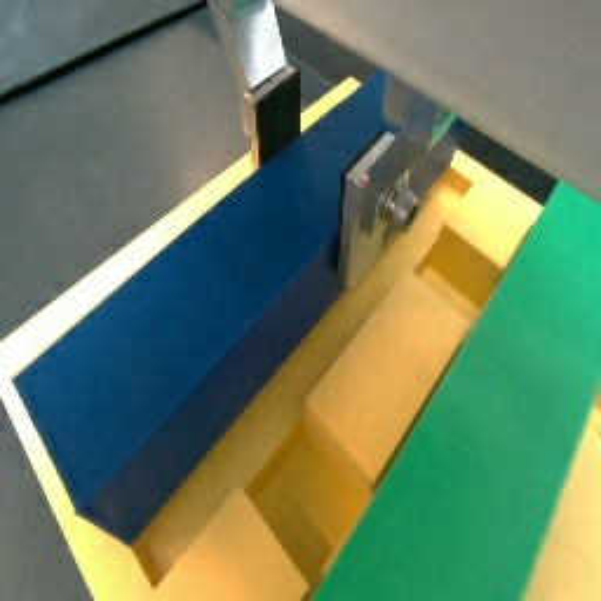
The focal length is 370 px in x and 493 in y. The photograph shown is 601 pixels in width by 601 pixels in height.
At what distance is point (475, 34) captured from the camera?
0.06 m

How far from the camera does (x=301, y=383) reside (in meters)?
0.15

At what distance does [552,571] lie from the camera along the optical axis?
114mm

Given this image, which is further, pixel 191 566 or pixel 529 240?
pixel 529 240

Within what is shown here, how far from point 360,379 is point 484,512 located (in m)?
0.06

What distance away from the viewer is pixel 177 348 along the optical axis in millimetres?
102

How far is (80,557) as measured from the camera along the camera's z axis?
0.11 metres

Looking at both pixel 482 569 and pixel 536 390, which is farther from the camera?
pixel 536 390

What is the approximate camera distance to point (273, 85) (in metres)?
0.12

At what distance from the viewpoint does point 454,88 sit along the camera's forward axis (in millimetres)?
61

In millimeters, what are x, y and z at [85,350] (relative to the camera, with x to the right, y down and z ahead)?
(-58, 11, 101)

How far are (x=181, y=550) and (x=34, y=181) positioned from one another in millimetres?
243

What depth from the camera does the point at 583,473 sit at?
12.9 cm

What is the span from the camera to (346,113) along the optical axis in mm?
152

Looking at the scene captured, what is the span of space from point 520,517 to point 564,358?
0.05 metres

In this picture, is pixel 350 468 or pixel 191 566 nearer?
pixel 191 566

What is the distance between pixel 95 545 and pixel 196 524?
0.03m

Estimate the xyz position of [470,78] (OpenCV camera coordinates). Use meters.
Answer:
(0.028, -0.027, 0.058)

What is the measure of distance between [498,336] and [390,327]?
0.04m

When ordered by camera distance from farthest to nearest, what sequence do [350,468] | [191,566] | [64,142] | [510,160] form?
[64,142] > [510,160] > [350,468] > [191,566]

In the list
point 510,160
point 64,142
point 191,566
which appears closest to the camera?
point 191,566

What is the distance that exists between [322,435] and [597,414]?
129 mm

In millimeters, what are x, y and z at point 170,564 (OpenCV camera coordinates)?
(-40, 65, 118)
